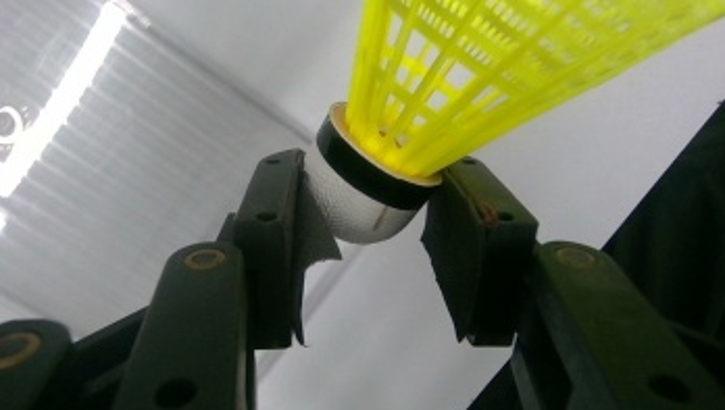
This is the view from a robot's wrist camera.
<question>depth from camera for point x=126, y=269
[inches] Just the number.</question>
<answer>8.3</answer>
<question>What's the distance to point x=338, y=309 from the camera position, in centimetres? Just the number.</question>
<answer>23.1</answer>
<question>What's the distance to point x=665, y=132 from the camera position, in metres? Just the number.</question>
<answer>0.231</answer>
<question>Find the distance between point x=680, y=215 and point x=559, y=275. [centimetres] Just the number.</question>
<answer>28.0</answer>
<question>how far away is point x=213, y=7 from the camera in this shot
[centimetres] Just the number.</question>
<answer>19.3</answer>
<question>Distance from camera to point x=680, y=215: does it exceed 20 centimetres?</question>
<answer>Yes.</answer>
